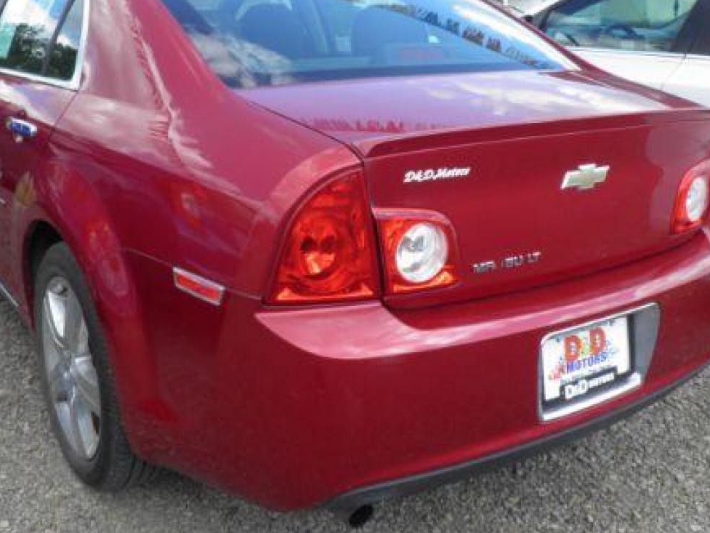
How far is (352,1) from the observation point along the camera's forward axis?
2.85m

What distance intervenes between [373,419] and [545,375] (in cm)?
46

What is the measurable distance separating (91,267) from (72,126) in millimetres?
453

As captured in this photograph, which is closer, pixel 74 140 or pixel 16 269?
pixel 74 140

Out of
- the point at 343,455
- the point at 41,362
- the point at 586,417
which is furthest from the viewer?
the point at 41,362

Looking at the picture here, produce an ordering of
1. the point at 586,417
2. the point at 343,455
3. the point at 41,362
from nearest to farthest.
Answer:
the point at 343,455 < the point at 586,417 < the point at 41,362

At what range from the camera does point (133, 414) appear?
2.25 m

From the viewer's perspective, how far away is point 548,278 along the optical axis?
2.15 meters

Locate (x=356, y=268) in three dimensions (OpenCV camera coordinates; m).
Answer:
(0.00, 0.00, 1.89)

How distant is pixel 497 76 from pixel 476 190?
0.70 m

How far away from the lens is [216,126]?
2.05 m

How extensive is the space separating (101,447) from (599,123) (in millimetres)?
1577

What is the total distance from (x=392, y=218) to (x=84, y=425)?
1.30 meters

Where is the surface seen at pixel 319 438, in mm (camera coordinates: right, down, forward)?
(-74, 354, 1864)

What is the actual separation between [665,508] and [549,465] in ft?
1.20

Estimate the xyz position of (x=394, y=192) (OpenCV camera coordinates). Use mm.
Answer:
(83, -155, 1877)

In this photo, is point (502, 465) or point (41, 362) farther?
point (41, 362)

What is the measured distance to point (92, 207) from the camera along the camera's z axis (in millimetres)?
2292

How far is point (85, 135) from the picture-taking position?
7.83 feet

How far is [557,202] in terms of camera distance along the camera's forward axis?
2119mm

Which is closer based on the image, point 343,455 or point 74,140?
point 343,455

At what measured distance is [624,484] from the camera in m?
2.77

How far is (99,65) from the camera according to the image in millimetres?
2482
